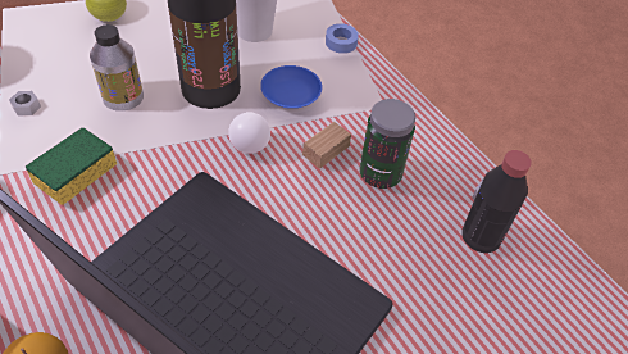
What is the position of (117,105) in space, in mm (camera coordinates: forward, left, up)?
(879, 278, 102)

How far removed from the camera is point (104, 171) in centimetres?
81.2

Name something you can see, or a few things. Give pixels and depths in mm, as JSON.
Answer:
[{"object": "block", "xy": [326, 145], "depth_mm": 831}, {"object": "nut", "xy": [22, 107], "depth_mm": 860}]

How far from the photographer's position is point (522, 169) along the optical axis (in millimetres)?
654

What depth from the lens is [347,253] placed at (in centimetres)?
75.9

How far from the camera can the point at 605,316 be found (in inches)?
28.36

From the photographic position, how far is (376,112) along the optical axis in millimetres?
746

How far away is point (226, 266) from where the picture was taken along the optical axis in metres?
0.73

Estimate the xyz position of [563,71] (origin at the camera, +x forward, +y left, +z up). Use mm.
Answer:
(2064, -879, 372)

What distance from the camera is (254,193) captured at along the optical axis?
2.658 ft

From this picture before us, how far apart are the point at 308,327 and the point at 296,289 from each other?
0.05 meters

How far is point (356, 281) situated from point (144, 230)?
0.27 m

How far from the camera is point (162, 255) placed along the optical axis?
2.398ft

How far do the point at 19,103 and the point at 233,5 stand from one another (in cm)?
34.3
